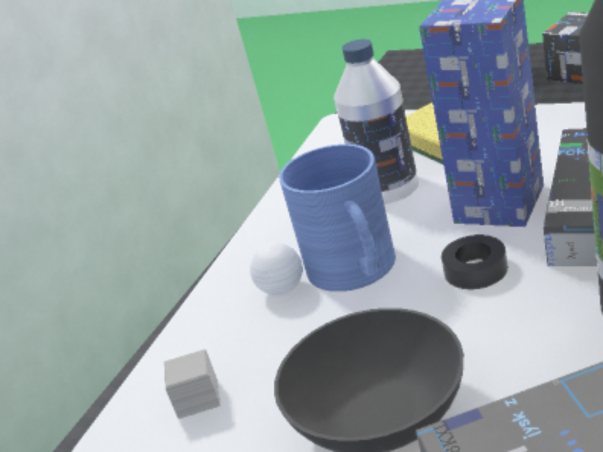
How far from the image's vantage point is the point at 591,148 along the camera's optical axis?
1.991ft

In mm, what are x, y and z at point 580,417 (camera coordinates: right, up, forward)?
(162, -112, 502)

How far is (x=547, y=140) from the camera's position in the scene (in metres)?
0.949

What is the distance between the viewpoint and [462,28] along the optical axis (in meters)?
0.734

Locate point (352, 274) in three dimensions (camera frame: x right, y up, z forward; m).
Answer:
(0.046, -0.044, 0.792)

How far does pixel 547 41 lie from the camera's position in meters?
1.052

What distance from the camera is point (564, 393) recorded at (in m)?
0.522

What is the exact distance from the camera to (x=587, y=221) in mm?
729

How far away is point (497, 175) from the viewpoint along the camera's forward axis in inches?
31.48

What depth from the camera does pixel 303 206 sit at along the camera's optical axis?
2.506 feet

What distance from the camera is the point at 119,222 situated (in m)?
1.160
